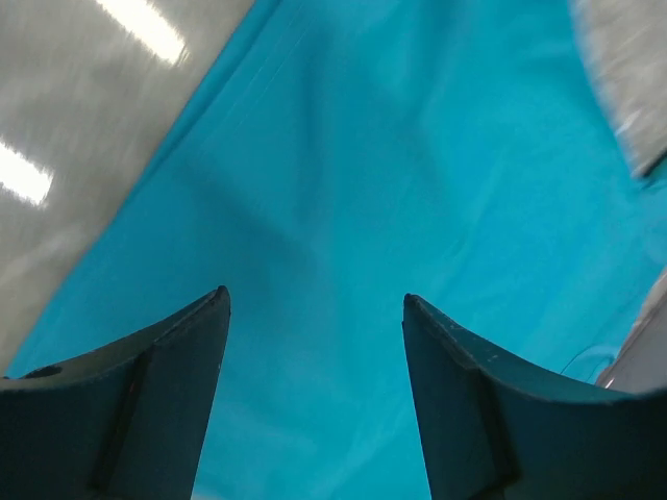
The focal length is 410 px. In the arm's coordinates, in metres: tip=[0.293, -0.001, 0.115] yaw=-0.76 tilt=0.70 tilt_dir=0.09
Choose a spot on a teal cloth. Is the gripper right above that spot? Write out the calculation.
Teal cloth: at (369, 151)
Where the gripper would land: (234, 222)
Gap right in the image ≈ 0.091 m
Gap up in the image ≈ 0.035 m
Image right, in the arm's axes = (cos(yaw), sin(yaw)) = (cos(-0.76), sin(-0.76)) = (0.725, -0.689)
Image up, in the arm's axes = (-sin(yaw), cos(yaw)) = (0.689, 0.725)
Move = gap right · image right + gap up · image up = 0.091 · (0.725, -0.689) + 0.035 · (0.689, 0.725) = (0.090, -0.037) m
Goal = tip + move = (0.293, -0.001) + (0.090, -0.037) = (0.383, -0.038) m
Distance to move = √(0.090² + (-0.037)²) = 0.097 m
Lined up (within 0.02 m)? 0.097 ≥ 0.02, so no
